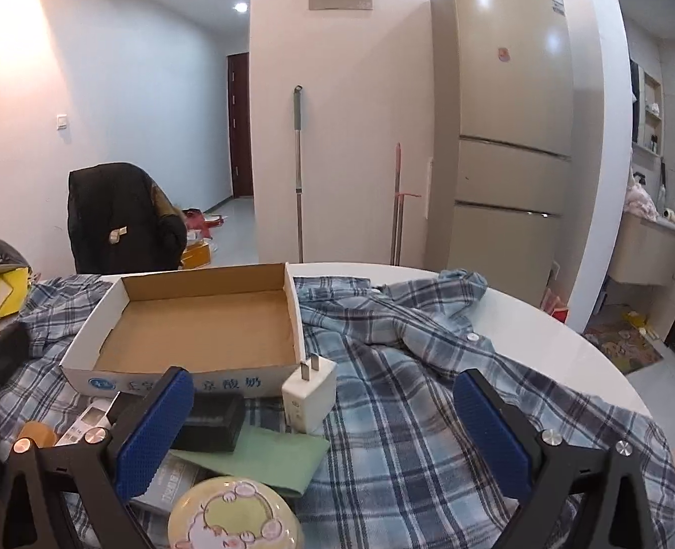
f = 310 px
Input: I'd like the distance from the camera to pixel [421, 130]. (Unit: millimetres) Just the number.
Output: 1396
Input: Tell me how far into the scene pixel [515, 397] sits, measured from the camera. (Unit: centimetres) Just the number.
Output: 22.4
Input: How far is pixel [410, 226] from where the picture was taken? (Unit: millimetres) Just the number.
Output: 1611
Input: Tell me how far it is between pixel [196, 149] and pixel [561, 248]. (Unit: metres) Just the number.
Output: 3.499
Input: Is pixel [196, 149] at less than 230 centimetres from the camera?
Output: No
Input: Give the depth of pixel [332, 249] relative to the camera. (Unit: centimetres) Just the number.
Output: 168.3
